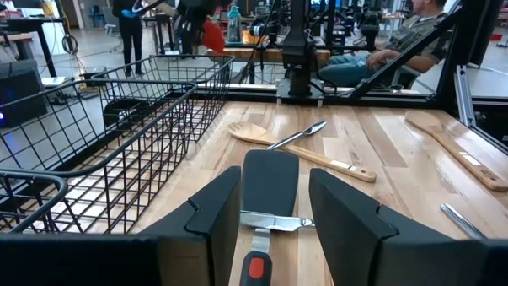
If the robot picked up the silver metal knife near x=257, y=219, would it need to carry it left or right to reach the wooden handle near x=350, y=170? Right.
Using the silver metal knife near x=257, y=219 as the baseline, is the silver utensil near x=289, y=139 farther from the camera or closer to it? Farther.
If someone slid the silver metal knife near x=257, y=219 over to the silver utensil near x=289, y=139, would it travel up or down in the frame? Up.
right or left: gripper position relative to the silver utensil near x=289, y=139 in the photo? Left.
